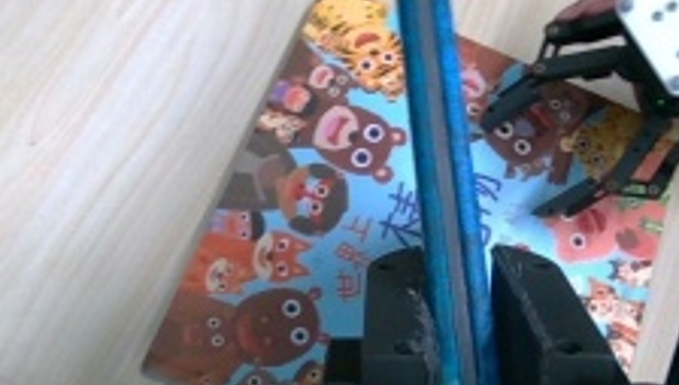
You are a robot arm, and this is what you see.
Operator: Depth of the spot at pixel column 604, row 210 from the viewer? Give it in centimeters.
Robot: 39.8 centimeters
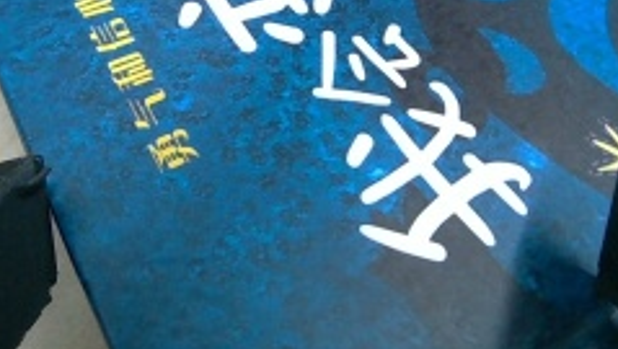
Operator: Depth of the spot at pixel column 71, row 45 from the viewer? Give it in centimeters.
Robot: 9.5 centimeters
